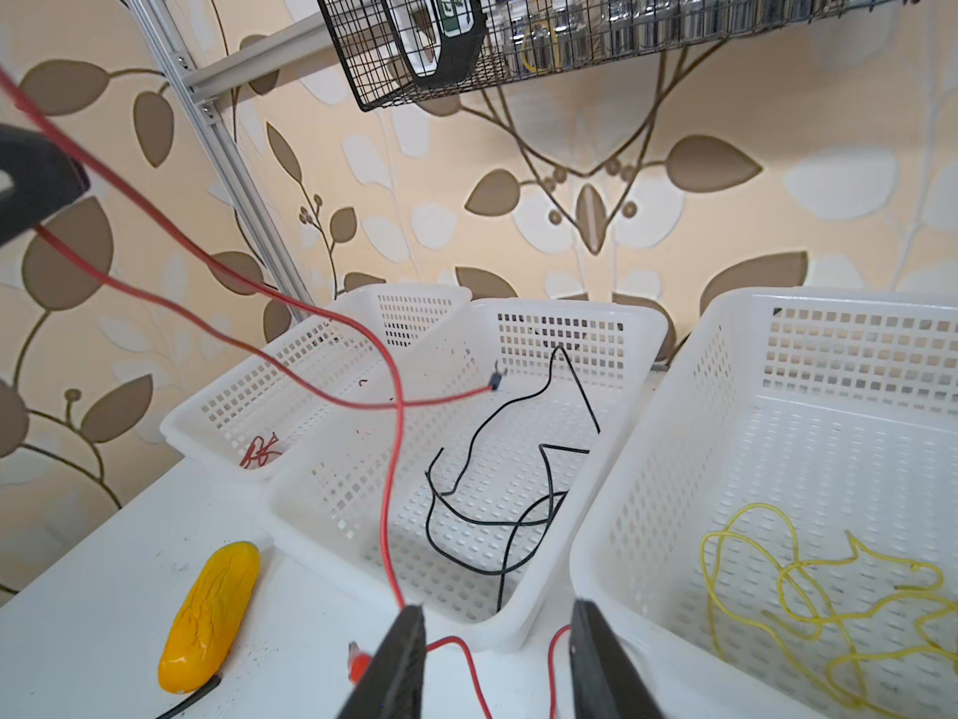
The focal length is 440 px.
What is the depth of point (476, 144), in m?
0.52
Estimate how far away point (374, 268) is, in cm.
71.9
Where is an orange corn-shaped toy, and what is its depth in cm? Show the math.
Location: (211, 615)
Opposite edges: (183, 605), (237, 630)
Size in pixels = √((237 - 183)² + (630 - 605)²) = 60 px
Real size ≈ 5.0 cm
Depth = focal length × real size / size in pixels = 440 × 5.0 / 60 = 36.7 cm
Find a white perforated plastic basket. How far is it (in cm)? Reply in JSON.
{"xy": [907, 417], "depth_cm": 38.0}
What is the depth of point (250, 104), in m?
0.65
